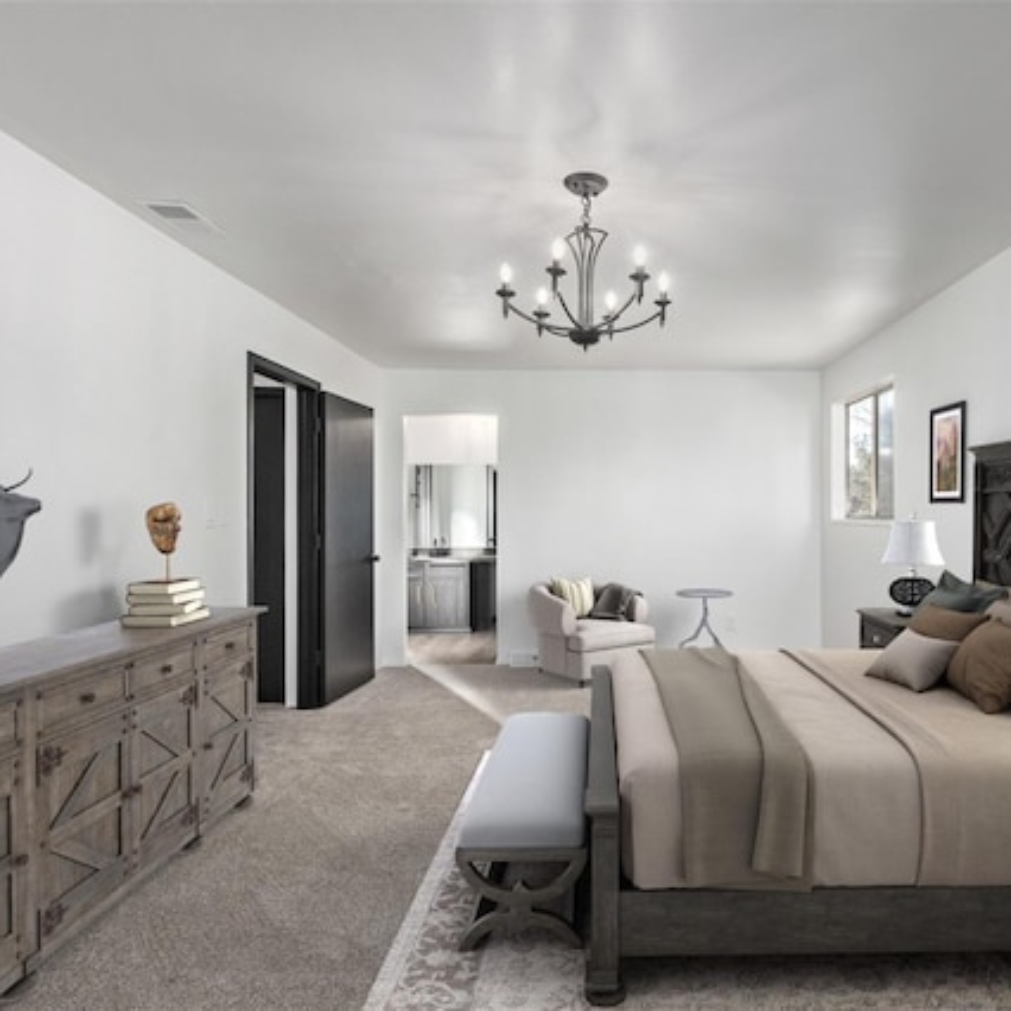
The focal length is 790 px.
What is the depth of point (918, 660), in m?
3.230
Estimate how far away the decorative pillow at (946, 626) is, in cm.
347.9
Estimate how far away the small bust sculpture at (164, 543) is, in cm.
325.0
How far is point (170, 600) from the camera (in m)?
3.096
